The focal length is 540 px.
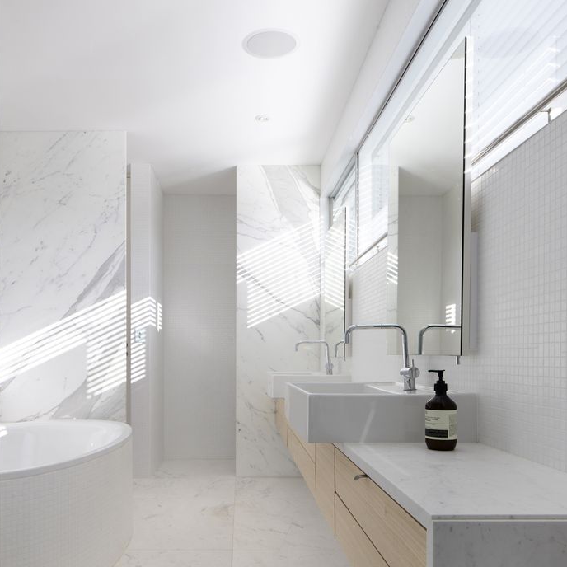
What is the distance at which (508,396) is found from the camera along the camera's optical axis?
57.6 inches

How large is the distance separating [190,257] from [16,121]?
180cm

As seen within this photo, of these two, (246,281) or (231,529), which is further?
(246,281)

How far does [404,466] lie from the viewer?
1.21 meters

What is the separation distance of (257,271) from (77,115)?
5.35 ft

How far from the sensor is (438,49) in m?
2.11

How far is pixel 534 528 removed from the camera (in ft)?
2.79

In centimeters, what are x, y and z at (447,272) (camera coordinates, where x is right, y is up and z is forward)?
(52, 3, 180)

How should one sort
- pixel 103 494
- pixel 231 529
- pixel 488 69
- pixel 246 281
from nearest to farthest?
pixel 488 69 < pixel 103 494 < pixel 231 529 < pixel 246 281

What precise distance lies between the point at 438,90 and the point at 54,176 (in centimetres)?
259

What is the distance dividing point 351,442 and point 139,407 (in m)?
2.75

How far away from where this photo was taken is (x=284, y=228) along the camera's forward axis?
13.7ft

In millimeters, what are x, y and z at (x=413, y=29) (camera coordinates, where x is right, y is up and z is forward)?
(456, 900, 2066)

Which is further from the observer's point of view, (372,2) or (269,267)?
(269,267)

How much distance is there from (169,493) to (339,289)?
1.84 metres

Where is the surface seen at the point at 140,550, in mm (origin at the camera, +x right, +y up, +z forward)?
(-695, -1300, 2482)

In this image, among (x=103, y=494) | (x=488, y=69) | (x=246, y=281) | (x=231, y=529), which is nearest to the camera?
(x=488, y=69)

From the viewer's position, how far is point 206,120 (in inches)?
135

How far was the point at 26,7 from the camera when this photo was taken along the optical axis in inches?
90.5

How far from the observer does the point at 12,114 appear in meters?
3.33

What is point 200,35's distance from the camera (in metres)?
2.52

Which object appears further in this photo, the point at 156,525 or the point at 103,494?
the point at 156,525

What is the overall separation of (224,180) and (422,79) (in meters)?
2.51
